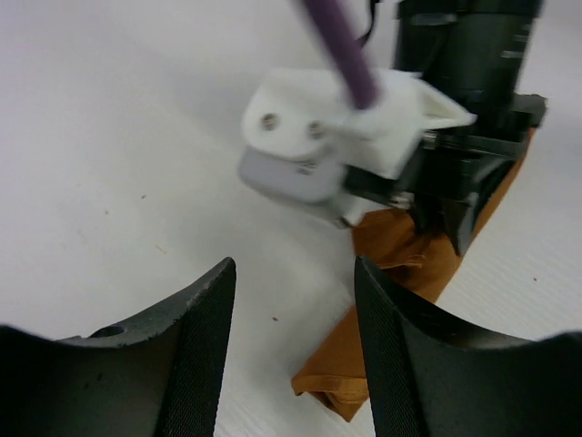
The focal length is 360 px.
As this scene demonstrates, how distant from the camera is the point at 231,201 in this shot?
26.9 centimetres

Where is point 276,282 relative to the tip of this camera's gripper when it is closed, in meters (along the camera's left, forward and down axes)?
(0.011, 0.095, 0.024)

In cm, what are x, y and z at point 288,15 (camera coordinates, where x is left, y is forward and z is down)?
(0.7, 34.9, -20.1)

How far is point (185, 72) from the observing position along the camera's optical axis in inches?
12.64

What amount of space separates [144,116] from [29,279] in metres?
0.153

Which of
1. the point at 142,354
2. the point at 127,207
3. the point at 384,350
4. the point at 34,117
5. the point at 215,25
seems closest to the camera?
the point at 142,354

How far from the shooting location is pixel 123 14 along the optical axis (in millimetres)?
353

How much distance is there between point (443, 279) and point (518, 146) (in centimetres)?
10.8

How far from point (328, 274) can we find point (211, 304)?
0.147 m

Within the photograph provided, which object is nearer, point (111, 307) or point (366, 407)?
point (366, 407)

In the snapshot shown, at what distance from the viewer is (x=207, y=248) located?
25.4 centimetres

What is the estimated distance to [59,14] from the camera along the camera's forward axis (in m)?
0.355

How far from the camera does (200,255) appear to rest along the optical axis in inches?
9.94

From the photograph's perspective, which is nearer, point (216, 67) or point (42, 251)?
point (42, 251)

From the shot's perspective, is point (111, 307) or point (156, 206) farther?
point (156, 206)

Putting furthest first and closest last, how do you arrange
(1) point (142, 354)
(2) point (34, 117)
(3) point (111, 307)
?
(2) point (34, 117)
(3) point (111, 307)
(1) point (142, 354)

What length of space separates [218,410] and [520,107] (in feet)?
0.741

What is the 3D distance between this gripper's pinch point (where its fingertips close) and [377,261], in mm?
109

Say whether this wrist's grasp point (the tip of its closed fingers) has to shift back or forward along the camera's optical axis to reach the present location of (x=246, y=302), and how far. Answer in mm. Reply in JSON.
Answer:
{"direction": "forward", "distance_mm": 89}

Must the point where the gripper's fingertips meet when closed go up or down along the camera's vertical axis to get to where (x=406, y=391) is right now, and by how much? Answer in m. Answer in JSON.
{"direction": "down", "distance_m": 0.018}

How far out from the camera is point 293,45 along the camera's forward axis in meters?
0.333

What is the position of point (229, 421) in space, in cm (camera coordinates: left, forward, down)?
(4.0, 21.1, 12.0)

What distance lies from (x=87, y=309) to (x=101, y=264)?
3.1 cm

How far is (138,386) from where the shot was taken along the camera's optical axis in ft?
0.200

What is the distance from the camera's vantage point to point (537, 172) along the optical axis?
0.276 meters

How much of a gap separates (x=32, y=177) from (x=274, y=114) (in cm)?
26.2

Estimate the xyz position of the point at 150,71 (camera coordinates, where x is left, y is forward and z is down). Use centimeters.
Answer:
(13.3, 32.2, -13.5)
